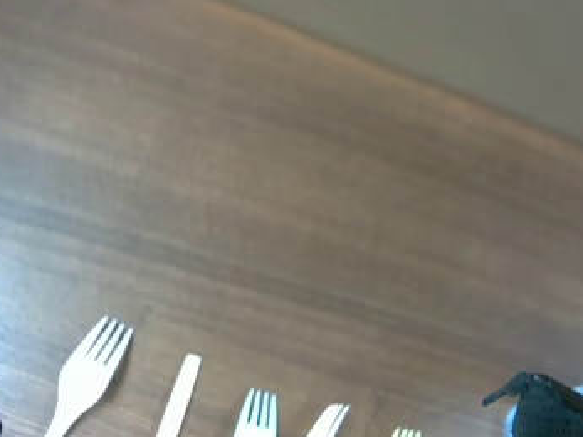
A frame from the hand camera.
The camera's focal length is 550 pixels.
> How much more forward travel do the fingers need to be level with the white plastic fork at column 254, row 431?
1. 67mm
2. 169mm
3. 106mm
2
